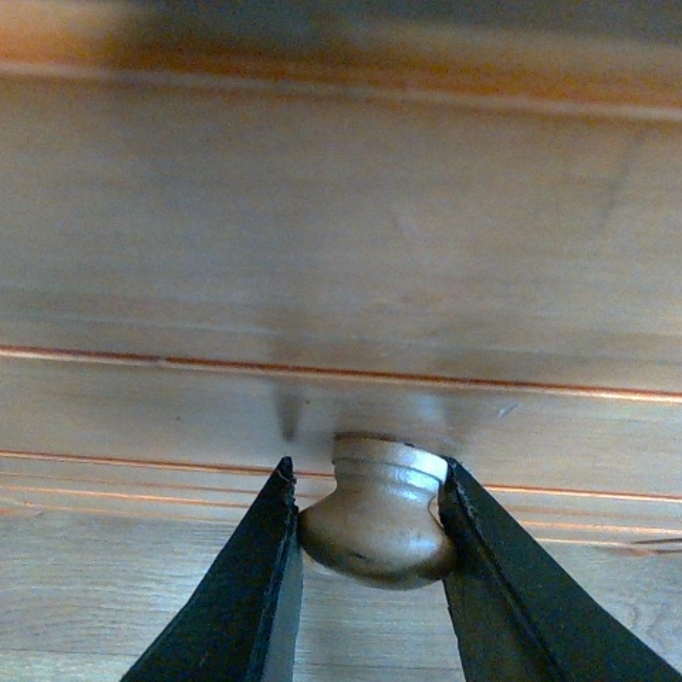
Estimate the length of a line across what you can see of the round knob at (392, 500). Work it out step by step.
True span: about 2.1 cm
Opposite edges: (360, 580), (414, 446)
Apparent span = sqrt((414 - 360)^2 + (580 - 446)^2) = 144 px
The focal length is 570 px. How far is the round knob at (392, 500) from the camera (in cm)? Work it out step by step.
Depth = focal length * true span / apparent span = 570 * 2.1 / 144 = 8.3 cm
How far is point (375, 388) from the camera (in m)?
0.071
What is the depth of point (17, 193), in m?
0.046
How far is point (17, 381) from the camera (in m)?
0.073
